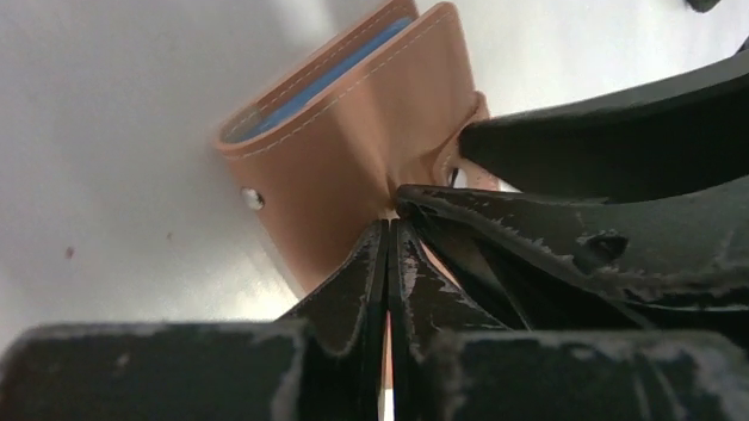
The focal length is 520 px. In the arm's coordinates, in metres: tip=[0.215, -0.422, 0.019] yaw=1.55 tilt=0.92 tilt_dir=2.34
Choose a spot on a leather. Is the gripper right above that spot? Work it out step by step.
Leather: pixel (366, 140)
Spot straight below the gripper: (353, 214)
Gap right in the image ≈ -0.009 m, ignoring height (the point only appears right of the landing spot because of the viewpoint)
Gap up in the image ≈ 0.028 m
Image right, in the arm's axes = (cos(yaw), sin(yaw)) = (cos(1.55), sin(1.55)) = (0.021, 1.000)
Image up, in the arm's axes = (-sin(yaw), cos(yaw)) = (-1.000, 0.021)
Move = gap right · image right + gap up · image up = -0.009 · (0.021, 1.000) + 0.028 · (-1.000, 0.021) = (-0.028, -0.008) m
New position = tip + move = (0.215, -0.422) + (-0.028, -0.008) = (0.187, -0.430) m
Distance to move = √((-0.028)² + (-0.008)²) = 0.029 m
Lined up (within 0.02 m)? 0.029 ≥ 0.02, so no
